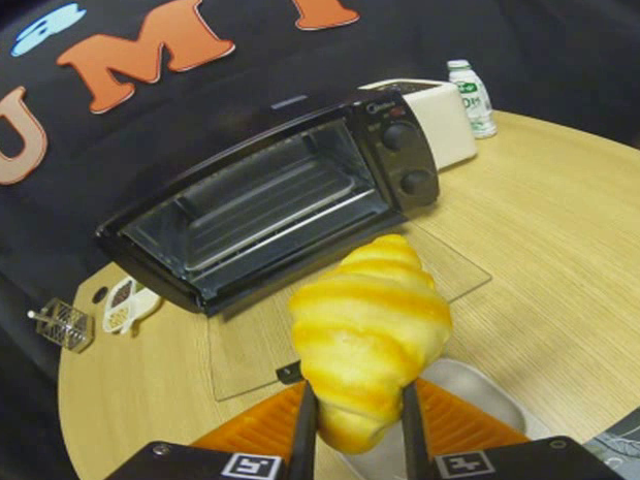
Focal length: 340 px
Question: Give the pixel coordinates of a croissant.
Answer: (366,343)

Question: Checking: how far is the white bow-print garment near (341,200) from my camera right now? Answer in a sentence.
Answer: I can't see the white bow-print garment here.

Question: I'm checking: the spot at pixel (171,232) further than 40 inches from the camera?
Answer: No.

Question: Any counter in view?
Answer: Yes.

